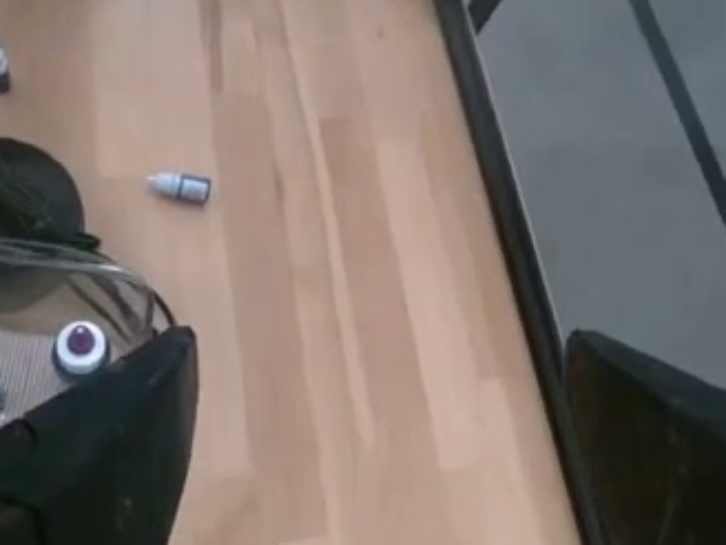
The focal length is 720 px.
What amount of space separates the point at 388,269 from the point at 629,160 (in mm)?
1531

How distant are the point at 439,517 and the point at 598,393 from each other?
0.465m

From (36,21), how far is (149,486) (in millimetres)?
604

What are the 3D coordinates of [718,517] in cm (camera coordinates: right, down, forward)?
(3.6, 2.5, 7.5)

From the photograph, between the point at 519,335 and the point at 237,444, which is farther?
the point at 519,335

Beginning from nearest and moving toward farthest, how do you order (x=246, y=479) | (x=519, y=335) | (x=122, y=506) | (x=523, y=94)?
1. (x=122, y=506)
2. (x=246, y=479)
3. (x=519, y=335)
4. (x=523, y=94)

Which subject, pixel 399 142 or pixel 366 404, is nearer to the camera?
pixel 366 404

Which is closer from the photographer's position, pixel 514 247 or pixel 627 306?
pixel 514 247

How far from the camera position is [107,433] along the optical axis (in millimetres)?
75

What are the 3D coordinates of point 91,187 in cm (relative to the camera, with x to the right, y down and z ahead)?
(-21.1, -6.6, 54.3)

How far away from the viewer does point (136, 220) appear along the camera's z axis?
54.4 centimetres

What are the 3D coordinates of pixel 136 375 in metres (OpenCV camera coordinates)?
(-0.029, 0.013, 0.089)

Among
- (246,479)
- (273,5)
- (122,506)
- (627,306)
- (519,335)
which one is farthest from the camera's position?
(627,306)

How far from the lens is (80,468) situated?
68 millimetres

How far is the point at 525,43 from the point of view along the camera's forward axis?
199.3 centimetres

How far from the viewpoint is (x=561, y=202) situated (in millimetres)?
1807

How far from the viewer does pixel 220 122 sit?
0.601m

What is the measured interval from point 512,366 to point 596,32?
177.3 cm

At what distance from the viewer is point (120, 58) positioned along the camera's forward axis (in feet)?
1.953

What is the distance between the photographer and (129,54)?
1.964 feet

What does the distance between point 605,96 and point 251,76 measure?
1.605 meters

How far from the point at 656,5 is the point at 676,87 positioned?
308 millimetres

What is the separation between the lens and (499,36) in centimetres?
197.0
